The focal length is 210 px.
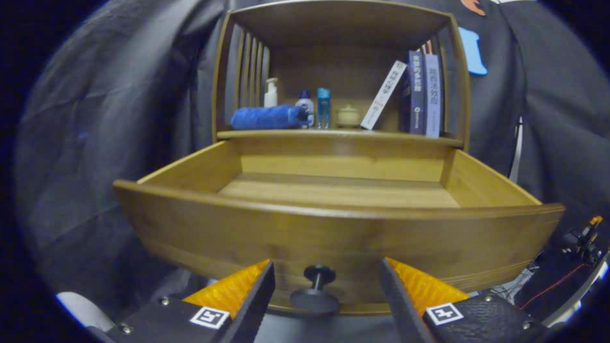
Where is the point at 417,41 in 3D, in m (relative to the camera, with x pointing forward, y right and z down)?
(0.490, 0.349, -0.505)

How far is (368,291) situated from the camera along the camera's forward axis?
15.8cm

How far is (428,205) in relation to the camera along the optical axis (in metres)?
0.341

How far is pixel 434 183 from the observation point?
42.6 cm

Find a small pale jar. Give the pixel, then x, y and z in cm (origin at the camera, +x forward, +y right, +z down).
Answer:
(348, 115), at (60.8, 12.6, -19.3)

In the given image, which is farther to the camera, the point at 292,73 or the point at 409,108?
the point at 292,73

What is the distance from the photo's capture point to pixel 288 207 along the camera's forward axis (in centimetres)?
14.0

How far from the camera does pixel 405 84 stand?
0.517 meters

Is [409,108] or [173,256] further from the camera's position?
[409,108]

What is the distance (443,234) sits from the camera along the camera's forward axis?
121 millimetres

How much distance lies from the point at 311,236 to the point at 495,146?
40.13 inches

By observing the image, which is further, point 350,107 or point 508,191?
point 350,107

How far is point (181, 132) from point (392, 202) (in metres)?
0.837

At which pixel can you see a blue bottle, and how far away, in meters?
(323, 108), 0.640 meters

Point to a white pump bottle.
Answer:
(271, 93)

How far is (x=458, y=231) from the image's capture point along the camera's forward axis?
0.386 ft

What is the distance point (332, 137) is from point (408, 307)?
0.367m

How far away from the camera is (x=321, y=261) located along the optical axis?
15.1 cm

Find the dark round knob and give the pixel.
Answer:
[315, 291]

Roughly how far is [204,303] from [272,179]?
409 millimetres

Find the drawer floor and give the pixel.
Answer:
(339,191)

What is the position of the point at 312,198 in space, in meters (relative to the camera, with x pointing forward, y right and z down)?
(0.392, 0.014, 0.058)
